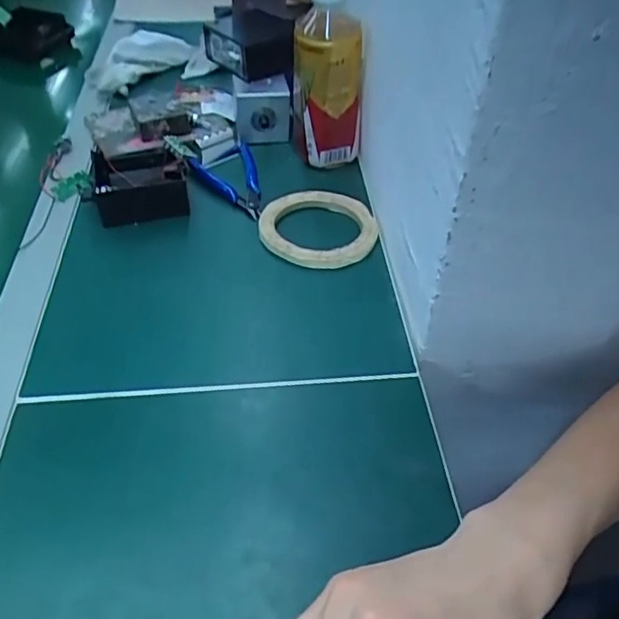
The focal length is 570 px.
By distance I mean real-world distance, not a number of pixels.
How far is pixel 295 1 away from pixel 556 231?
0.818 m

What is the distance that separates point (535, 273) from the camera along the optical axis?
410 mm

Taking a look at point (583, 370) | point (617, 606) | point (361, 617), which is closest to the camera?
point (361, 617)

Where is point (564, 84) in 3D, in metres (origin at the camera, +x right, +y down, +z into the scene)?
(0.134, -0.119, 0.301)

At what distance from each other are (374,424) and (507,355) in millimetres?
138

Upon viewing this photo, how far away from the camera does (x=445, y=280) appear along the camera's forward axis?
0.401m

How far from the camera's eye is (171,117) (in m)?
0.655

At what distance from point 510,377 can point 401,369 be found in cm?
11.7

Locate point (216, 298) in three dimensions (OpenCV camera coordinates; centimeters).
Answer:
(-8.3, -0.9, 50.8)

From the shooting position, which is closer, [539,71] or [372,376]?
[539,71]

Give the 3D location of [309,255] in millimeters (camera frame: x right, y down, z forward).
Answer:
(0, -50, 523)

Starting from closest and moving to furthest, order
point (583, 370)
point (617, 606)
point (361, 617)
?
point (361, 617), point (617, 606), point (583, 370)

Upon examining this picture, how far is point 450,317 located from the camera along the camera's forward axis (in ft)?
1.412

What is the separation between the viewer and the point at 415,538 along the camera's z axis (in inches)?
13.82

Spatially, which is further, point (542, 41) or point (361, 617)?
point (542, 41)

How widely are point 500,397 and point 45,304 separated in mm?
407

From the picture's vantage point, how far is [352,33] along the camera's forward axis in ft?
1.857

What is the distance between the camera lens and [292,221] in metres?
0.561

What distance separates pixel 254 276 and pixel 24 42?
0.634 meters

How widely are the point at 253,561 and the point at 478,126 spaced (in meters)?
0.283

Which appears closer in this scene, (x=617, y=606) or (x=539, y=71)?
(x=539, y=71)

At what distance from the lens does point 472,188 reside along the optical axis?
0.345 meters

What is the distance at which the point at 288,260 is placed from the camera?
52.8cm
